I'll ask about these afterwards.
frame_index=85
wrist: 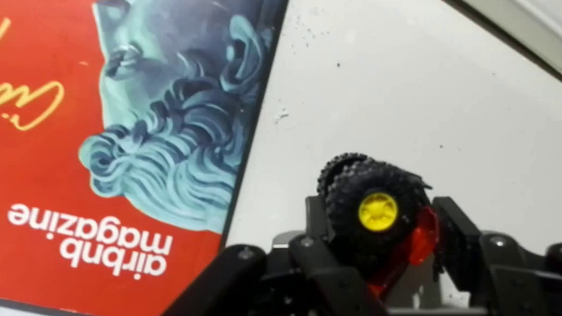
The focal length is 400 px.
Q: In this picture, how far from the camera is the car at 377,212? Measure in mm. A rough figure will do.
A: 143 millimeters
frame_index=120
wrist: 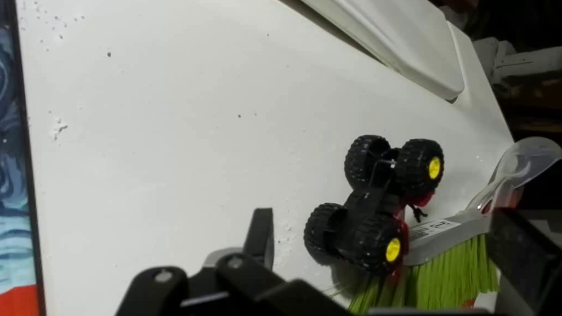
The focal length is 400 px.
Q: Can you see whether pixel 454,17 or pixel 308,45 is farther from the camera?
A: pixel 454,17
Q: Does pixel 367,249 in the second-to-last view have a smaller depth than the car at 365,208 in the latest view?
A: yes
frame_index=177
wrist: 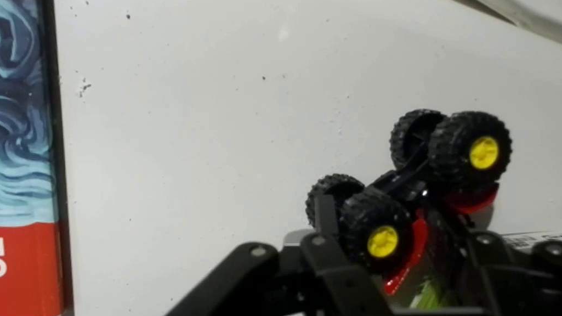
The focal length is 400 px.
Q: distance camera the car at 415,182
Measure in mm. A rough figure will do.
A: 164 millimeters
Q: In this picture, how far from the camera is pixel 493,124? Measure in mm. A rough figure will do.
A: 146 millimeters
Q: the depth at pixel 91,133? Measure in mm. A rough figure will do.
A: 190 millimeters
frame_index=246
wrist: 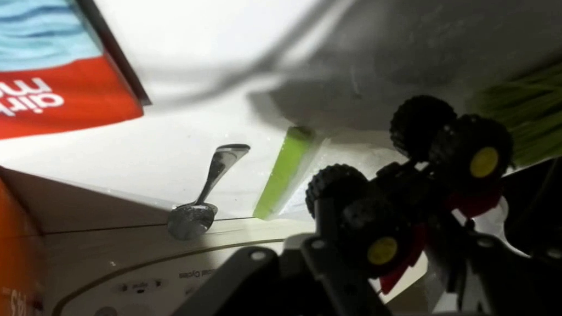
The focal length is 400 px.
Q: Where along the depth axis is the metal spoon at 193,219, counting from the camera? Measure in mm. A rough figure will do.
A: 345 millimeters
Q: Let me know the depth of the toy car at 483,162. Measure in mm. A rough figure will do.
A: 147 millimeters
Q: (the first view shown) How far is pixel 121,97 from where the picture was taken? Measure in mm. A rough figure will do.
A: 178 millimeters
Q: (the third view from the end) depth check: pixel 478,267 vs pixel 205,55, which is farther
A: pixel 478,267
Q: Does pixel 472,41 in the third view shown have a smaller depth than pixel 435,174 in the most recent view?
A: no
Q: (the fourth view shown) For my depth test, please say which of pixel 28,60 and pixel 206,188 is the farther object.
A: pixel 206,188
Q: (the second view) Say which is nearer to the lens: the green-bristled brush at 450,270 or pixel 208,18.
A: pixel 208,18
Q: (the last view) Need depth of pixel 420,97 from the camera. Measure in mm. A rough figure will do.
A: 175 millimeters
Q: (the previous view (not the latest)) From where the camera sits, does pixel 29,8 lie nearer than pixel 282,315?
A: no
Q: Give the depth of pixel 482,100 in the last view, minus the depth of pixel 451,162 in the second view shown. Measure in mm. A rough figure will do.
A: -116 millimeters
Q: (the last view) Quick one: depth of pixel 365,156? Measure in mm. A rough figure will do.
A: 267 millimeters
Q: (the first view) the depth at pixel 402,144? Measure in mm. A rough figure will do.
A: 195 millimeters
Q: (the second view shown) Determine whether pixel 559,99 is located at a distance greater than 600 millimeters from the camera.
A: yes
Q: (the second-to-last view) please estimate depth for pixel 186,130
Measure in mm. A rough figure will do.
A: 193 millimeters
